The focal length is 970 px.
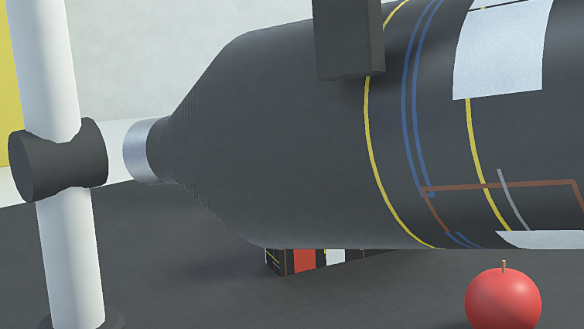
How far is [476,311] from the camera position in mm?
746

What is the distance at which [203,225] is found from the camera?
3.349 ft

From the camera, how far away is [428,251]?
933mm

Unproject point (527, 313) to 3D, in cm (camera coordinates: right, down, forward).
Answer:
(17.9, 11.4, 73.7)

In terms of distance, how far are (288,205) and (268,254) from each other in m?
0.58

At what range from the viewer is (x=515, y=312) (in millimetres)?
734

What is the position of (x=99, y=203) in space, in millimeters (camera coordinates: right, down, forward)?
(-218, 44, 1099)

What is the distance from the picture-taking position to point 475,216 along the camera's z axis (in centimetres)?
29.3

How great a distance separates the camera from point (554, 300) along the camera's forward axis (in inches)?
32.44

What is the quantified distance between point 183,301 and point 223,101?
0.53m

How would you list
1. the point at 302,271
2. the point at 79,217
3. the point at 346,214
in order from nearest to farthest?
the point at 346,214
the point at 79,217
the point at 302,271

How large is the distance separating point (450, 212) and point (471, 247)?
25 mm

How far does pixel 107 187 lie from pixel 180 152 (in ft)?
2.60

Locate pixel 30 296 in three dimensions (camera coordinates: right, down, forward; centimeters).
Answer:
(-23.7, 12.0, 87.8)

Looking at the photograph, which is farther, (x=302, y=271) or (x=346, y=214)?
(x=302, y=271)

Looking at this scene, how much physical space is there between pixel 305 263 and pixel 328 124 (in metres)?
0.60

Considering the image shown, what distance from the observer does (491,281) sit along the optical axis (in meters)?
0.75

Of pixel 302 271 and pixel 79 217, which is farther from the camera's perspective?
pixel 302 271

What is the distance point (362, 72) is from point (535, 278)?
0.62 m

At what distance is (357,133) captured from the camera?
305mm

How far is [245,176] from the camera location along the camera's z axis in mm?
342

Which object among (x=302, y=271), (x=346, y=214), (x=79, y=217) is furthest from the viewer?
(x=302, y=271)
